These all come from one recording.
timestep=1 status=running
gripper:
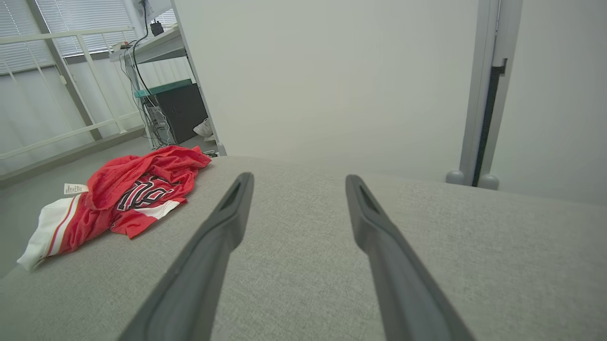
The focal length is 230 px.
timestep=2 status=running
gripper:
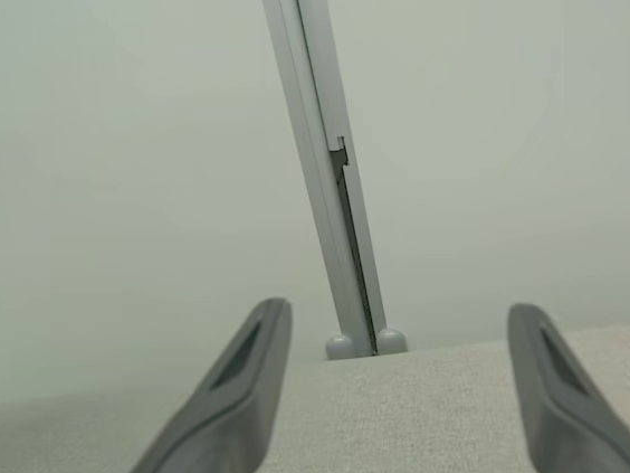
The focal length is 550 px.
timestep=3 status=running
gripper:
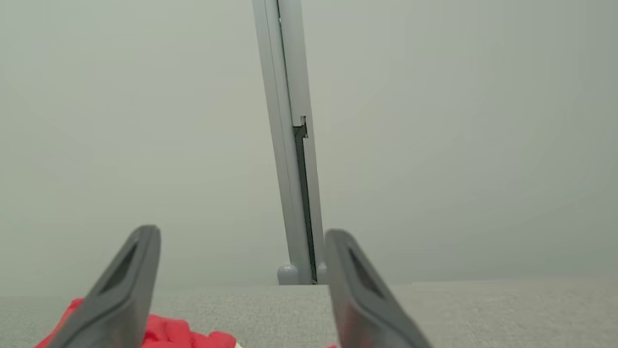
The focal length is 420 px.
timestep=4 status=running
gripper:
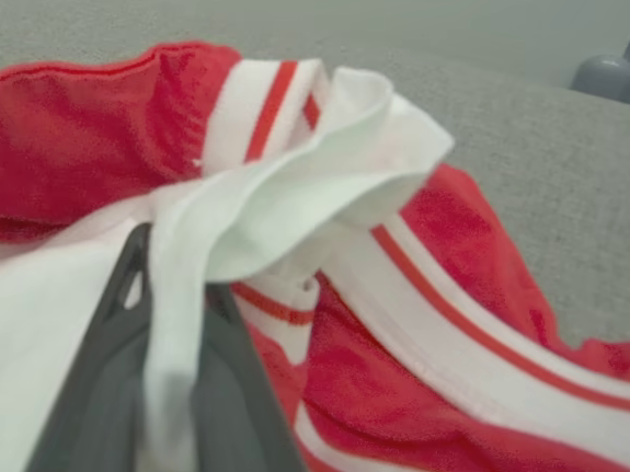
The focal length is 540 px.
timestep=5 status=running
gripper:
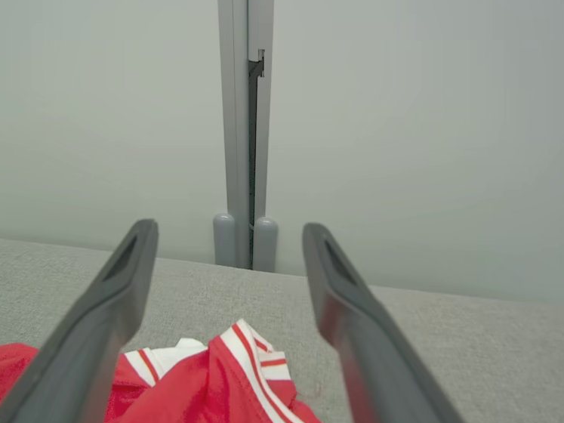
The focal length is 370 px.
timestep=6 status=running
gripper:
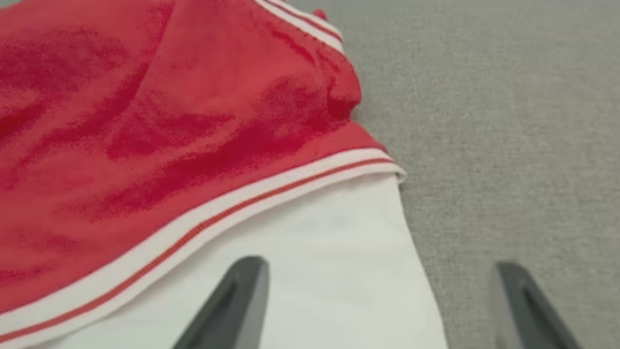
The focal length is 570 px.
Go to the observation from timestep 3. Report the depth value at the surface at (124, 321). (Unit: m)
Approx. 0.073 metres
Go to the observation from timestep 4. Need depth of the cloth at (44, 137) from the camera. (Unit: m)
Approx. 0.108 metres
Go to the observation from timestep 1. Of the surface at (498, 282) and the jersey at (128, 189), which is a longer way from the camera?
The jersey at (128, 189)
